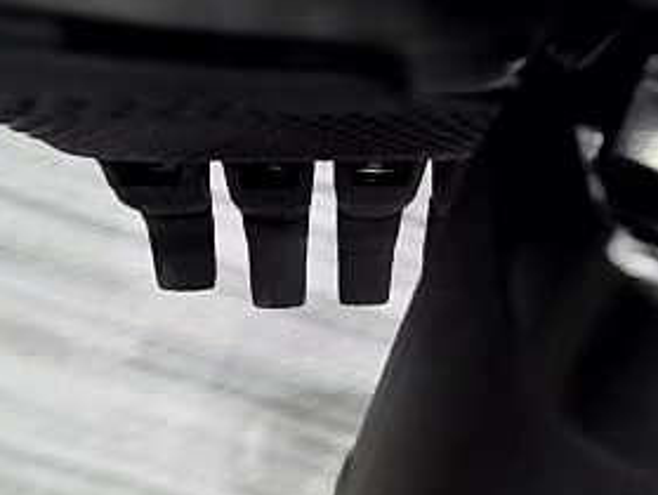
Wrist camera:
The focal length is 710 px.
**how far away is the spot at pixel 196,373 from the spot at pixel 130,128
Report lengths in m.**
About 0.552m.

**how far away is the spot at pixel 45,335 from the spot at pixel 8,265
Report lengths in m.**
About 0.067m.

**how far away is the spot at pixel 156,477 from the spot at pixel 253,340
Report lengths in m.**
About 0.133m.

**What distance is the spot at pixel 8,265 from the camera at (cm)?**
The camera is 60.5cm from the spot at pixel 8,265.

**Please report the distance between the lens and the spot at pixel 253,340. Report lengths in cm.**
Roughly 61.6cm from the viewpoint.

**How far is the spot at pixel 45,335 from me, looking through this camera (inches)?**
23.7in, roughly.

